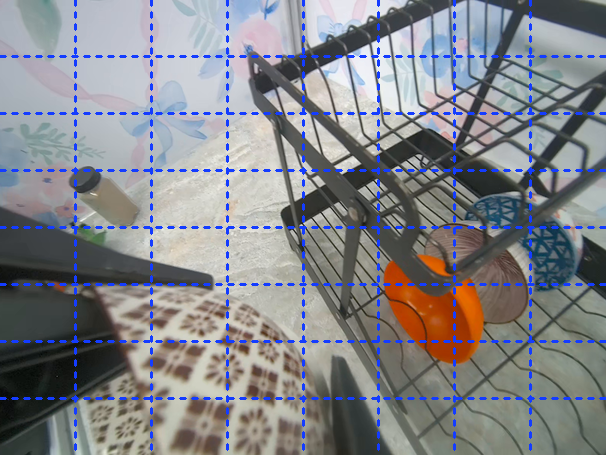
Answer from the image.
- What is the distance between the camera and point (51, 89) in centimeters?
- 41.8 cm
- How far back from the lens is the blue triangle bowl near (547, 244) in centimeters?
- 26.5 cm
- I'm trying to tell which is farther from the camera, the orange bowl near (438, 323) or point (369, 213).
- the orange bowl near (438, 323)
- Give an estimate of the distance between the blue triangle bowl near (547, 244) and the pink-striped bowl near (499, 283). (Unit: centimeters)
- 5.7 cm
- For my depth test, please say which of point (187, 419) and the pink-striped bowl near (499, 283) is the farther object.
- the pink-striped bowl near (499, 283)
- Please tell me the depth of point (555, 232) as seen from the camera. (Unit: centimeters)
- 25.9 cm
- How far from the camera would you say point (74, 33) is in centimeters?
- 40.1 cm
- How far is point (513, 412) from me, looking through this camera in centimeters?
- 27.5 cm
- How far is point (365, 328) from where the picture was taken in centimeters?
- 33.6 cm
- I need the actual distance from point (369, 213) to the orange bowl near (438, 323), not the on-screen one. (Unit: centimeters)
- 22.7 cm
